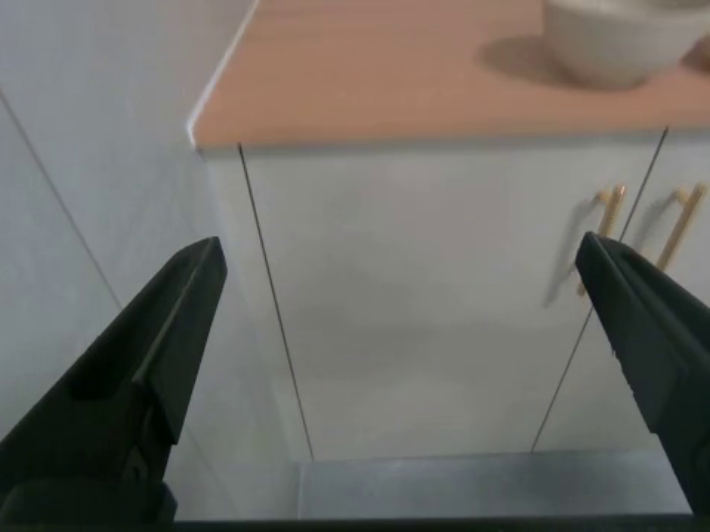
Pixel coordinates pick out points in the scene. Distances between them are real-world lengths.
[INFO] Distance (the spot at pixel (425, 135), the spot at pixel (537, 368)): 44.7 cm
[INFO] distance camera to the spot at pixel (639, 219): 51.1 cm
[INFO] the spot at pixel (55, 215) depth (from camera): 24.9 cm
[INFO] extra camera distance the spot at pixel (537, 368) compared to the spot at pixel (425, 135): 29.0 cm
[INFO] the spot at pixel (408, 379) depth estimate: 71.7 cm
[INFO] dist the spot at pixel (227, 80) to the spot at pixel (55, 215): 29.0 cm
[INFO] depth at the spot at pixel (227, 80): 48.9 cm
